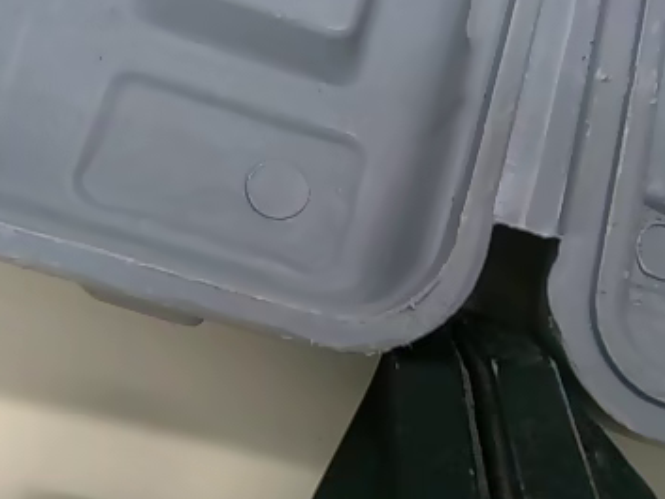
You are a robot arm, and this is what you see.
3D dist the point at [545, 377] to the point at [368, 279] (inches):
1
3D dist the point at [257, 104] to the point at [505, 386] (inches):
2
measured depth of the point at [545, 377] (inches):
3
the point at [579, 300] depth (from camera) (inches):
3
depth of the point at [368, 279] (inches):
4
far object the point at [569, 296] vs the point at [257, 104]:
point at [257, 104]
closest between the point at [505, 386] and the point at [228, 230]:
point at [505, 386]
